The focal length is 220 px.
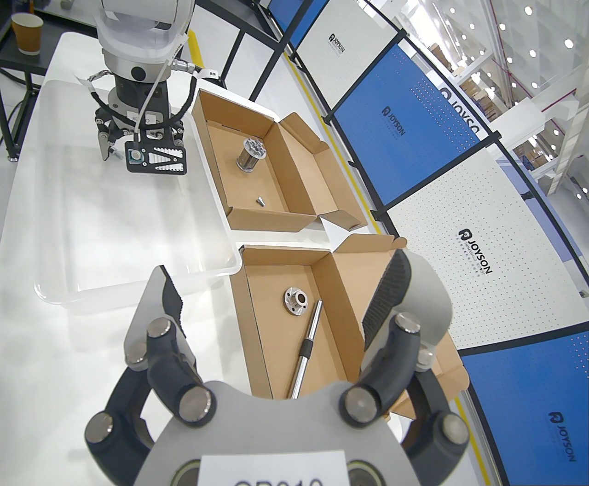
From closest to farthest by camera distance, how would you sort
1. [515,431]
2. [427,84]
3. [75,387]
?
[75,387] → [515,431] → [427,84]

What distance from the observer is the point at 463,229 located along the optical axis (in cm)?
174.8

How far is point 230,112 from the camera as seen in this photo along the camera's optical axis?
1.837ft

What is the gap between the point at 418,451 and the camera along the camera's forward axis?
5.7 cm

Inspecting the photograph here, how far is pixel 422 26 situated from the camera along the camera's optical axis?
9.921ft

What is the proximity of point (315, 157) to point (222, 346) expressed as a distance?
0.647 m

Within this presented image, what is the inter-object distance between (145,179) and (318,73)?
2.989 metres

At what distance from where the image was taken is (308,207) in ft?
1.716

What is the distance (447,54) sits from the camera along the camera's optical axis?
3.353 m

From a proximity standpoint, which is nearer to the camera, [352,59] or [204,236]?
[204,236]

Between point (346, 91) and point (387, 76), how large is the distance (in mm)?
428

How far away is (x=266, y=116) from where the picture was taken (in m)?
0.606

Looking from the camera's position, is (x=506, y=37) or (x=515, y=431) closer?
(x=515, y=431)

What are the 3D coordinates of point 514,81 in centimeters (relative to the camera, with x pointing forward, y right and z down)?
(295.4, 340.2, -237.1)

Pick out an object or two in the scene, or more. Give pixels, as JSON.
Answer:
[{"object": "box", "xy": [266, 340]}]

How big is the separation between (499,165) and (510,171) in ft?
0.310

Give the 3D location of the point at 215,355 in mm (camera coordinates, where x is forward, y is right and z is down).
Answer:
(303, -99, 159)

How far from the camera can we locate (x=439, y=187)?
192.5 centimetres
